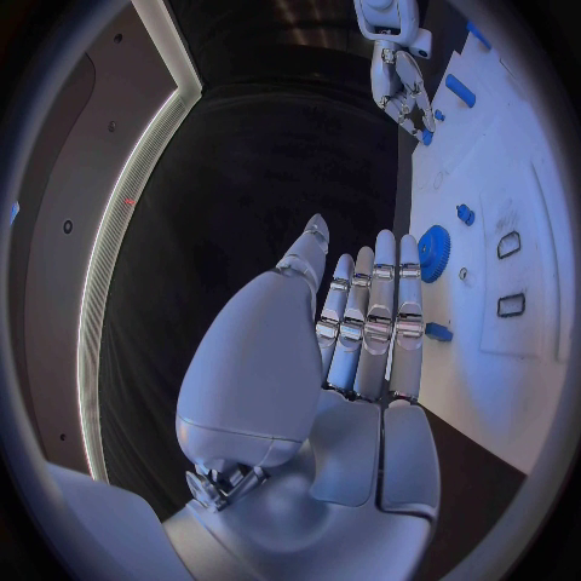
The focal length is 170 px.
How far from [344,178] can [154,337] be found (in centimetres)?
106.9

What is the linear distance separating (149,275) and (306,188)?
0.893 m

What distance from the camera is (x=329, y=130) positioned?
0.664 metres

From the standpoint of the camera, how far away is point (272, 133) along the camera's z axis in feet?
2.355

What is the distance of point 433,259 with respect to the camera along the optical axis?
14.8 cm

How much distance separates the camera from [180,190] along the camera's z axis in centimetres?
76.2

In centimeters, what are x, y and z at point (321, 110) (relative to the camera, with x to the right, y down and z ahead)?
(15.5, -78.7, 69.6)

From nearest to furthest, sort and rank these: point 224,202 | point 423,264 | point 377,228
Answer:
point 423,264
point 377,228
point 224,202

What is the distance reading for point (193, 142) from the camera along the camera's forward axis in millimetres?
830

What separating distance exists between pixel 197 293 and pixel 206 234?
21.9cm

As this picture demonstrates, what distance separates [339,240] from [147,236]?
108.2 cm

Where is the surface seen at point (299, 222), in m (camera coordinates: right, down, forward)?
(0.024, -0.207, 0.610)

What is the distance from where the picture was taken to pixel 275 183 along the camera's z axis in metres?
0.659

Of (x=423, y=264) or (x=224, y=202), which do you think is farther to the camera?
(x=224, y=202)

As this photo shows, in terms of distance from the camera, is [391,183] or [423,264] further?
[391,183]

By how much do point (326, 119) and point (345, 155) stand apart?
248 millimetres

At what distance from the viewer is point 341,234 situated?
57.5 centimetres

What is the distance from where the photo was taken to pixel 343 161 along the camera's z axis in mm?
623

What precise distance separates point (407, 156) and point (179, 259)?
918mm

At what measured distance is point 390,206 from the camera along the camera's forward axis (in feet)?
1.838

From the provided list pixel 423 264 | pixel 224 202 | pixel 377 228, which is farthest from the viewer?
pixel 224 202

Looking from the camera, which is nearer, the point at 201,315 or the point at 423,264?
the point at 423,264

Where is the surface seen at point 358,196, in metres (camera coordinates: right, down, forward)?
(0.260, -0.296, 0.587)
